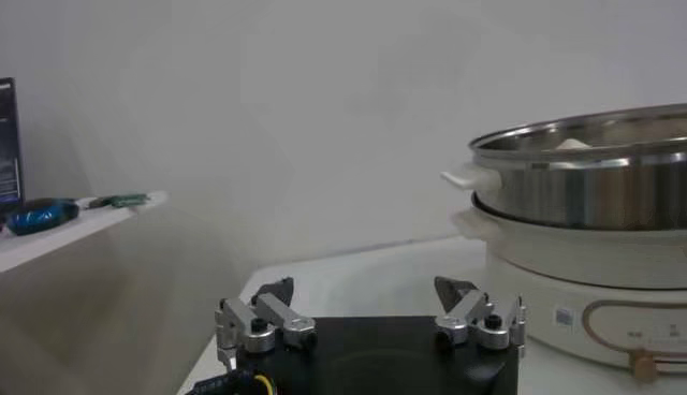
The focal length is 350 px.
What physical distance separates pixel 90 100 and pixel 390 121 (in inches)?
23.79

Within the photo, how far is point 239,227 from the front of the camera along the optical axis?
0.757 m

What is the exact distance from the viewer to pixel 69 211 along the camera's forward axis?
47.2 cm

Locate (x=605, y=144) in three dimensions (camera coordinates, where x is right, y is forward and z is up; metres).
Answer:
(0.372, 0.501, 0.081)

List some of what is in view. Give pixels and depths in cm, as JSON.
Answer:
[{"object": "steamer", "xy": [601, 216], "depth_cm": 30.0}]

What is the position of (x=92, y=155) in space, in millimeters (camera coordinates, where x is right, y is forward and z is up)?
(-532, 731, 96)

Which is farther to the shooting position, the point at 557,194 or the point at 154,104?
the point at 154,104

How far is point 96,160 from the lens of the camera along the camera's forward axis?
733 millimetres

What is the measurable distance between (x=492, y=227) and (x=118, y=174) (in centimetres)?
73.7

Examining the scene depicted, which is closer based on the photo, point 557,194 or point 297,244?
point 557,194

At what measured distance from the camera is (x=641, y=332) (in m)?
0.309

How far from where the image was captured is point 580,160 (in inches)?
11.68

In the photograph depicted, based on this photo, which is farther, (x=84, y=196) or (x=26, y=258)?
(x=84, y=196)

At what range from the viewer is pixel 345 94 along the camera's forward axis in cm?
68.6

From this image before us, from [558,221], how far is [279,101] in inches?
21.17

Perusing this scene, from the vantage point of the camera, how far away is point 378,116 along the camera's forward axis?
69.3cm

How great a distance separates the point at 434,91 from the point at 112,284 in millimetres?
821

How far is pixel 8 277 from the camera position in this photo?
0.802 m
